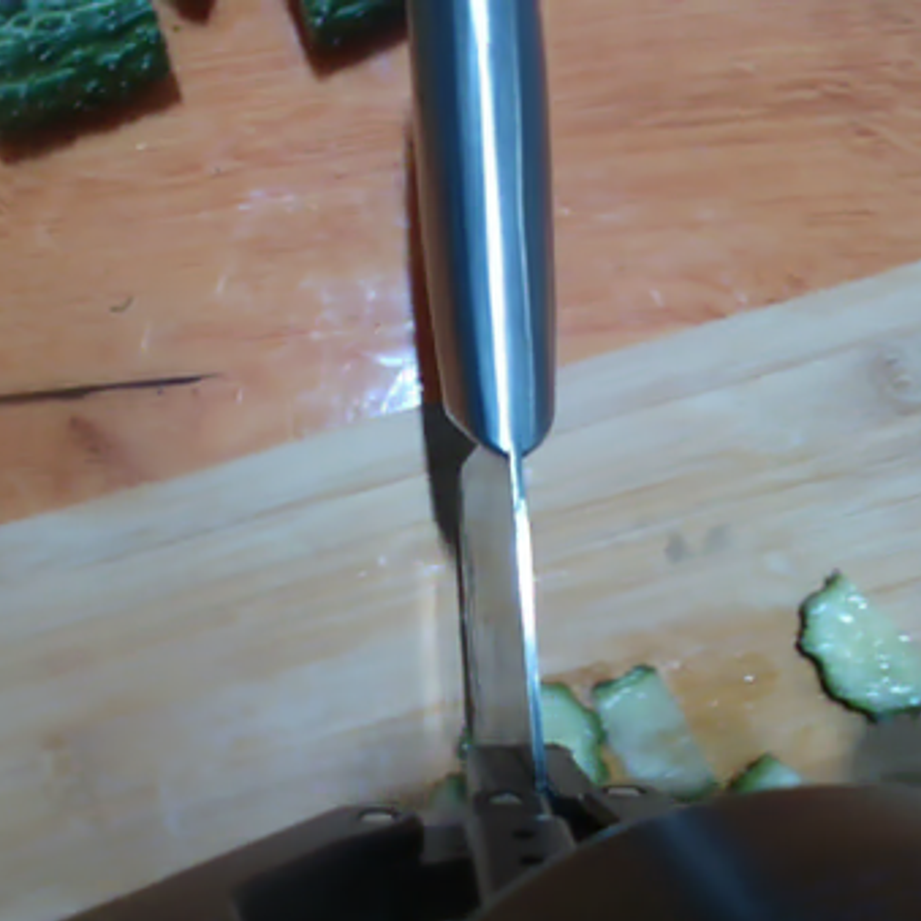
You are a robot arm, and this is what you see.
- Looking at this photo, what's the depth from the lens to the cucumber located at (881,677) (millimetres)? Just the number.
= 287
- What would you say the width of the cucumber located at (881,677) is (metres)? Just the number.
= 0.022
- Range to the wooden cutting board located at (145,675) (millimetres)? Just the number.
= 306
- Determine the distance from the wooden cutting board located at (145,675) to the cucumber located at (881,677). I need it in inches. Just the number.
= 6.9
